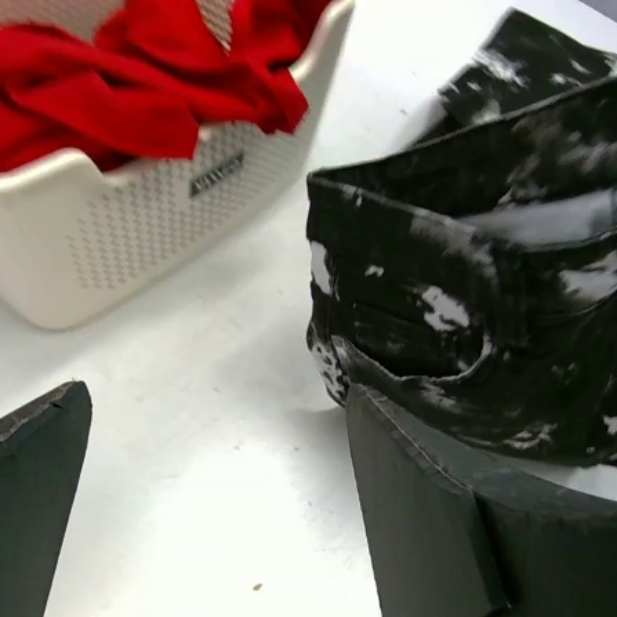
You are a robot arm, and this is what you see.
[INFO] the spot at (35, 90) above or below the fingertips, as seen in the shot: Above.
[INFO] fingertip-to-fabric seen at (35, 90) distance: 30.3 cm.
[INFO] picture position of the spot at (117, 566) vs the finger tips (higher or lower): Lower.
